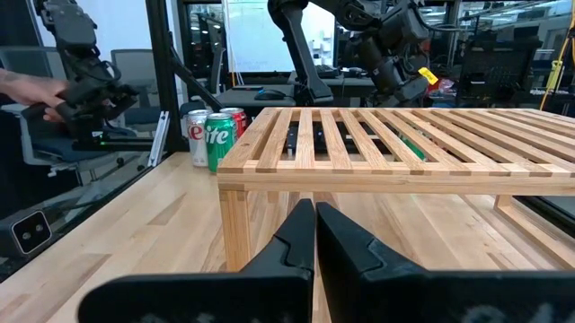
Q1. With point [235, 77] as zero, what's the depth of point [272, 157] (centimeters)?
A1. -294.3 cm

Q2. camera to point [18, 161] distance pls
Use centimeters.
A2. 174.6 cm

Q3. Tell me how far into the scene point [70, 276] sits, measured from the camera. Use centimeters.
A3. 33.6 cm

